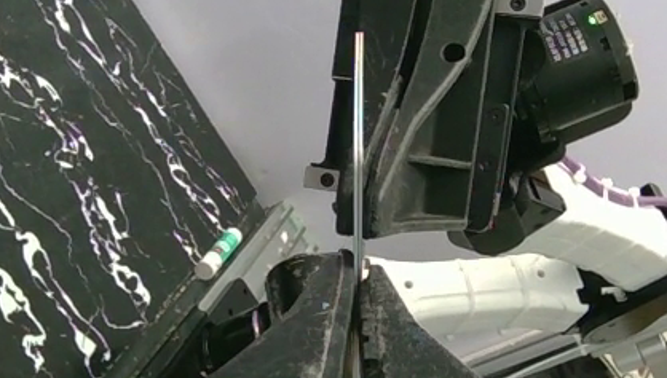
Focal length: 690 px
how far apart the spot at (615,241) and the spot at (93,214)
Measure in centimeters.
about 39.1 cm
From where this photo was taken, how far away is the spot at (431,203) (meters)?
about 0.253 m
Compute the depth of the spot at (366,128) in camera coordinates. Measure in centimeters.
about 21.6 cm
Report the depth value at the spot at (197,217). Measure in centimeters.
about 66.8 cm
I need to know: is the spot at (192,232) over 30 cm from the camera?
yes
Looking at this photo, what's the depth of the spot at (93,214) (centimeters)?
about 54.1 cm
